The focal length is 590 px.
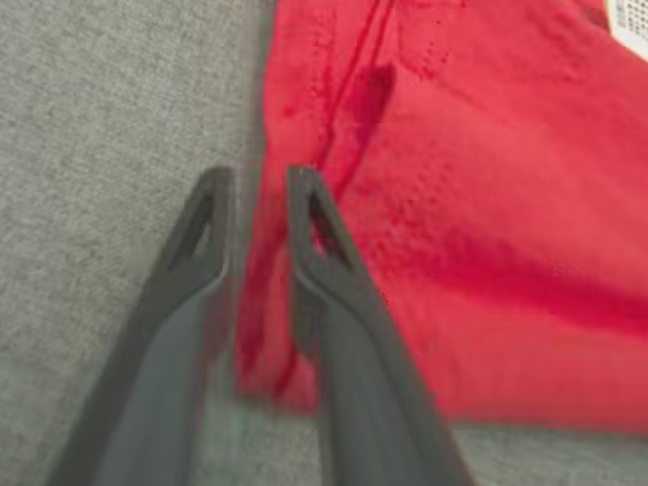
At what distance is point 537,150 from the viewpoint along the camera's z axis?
0.144 metres

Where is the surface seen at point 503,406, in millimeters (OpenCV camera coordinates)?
(35, 32, 129)

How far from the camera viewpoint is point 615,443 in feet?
0.470

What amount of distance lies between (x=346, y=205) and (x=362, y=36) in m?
0.047

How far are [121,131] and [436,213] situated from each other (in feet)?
0.212

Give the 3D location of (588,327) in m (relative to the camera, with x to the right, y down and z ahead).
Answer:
(0.058, 0.018, 0.143)

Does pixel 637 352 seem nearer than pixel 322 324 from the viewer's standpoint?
No

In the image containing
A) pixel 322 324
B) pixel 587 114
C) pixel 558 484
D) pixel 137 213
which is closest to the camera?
pixel 322 324

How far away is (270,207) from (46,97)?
0.156 feet

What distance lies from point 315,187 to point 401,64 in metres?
0.055

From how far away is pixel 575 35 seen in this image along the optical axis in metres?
0.159

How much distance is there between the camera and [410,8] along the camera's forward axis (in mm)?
144

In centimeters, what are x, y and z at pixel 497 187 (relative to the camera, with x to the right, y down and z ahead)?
(3.6, -1.2, 12.8)

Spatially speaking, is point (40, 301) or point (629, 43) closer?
point (40, 301)

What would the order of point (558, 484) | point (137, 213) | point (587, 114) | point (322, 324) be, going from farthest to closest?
point (587, 114)
point (558, 484)
point (137, 213)
point (322, 324)

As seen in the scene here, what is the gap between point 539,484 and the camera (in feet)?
0.429

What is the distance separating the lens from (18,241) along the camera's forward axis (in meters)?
0.094

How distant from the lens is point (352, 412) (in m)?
0.068

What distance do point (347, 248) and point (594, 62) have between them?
0.112m

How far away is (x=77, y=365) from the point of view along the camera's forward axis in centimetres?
9.5

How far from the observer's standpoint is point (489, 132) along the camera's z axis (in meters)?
0.133
